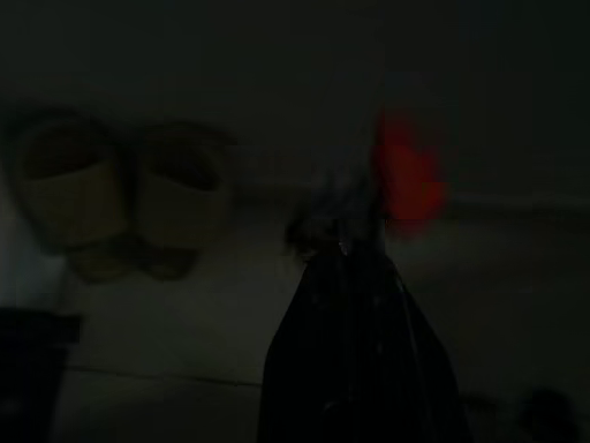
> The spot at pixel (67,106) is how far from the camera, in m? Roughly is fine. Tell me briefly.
Along the camera's viewing axis, the spot at pixel (67,106) is 0.46 m out.
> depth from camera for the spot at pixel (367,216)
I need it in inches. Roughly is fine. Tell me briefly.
The estimated depth of the spot at pixel (367,216) from the camera is 5 in.
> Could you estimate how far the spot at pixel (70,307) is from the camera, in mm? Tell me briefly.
The spot at pixel (70,307) lies at roughly 628 mm from the camera.
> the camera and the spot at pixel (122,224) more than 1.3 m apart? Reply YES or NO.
NO
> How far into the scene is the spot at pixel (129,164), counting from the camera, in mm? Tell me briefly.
The spot at pixel (129,164) sits 517 mm from the camera.
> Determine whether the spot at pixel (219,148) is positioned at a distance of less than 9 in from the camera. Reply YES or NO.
NO
